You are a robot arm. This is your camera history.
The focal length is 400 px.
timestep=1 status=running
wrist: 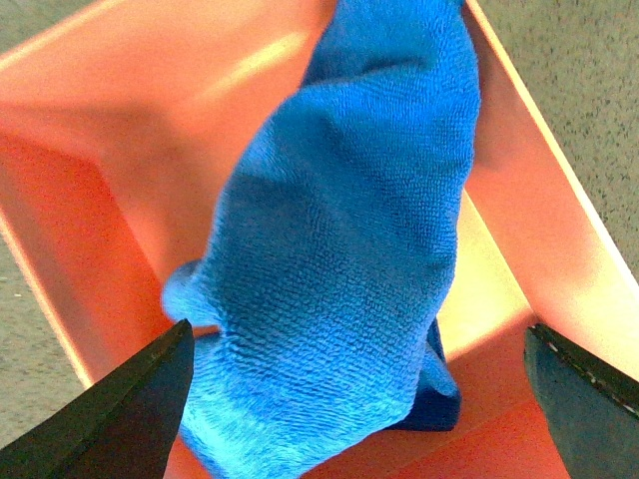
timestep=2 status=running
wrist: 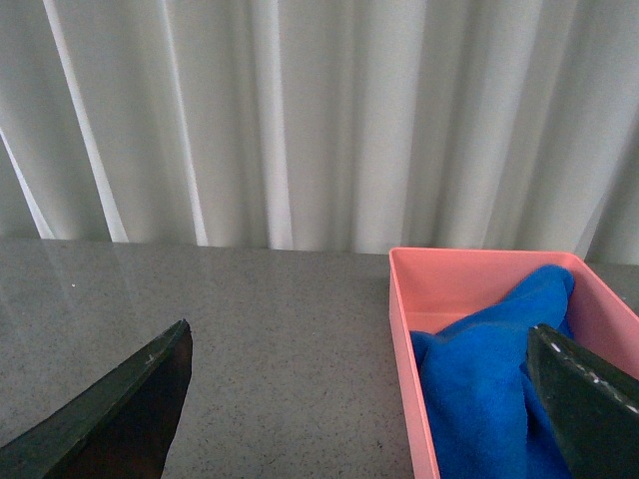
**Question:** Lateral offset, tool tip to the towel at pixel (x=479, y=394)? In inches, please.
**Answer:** 5.2 in right

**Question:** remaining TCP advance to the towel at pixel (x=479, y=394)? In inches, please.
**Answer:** 6.3 in

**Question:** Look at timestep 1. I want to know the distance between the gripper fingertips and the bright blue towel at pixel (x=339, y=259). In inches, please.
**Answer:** 2.4 in

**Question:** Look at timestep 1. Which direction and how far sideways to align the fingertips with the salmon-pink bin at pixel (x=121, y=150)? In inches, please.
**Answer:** 6.3 in left

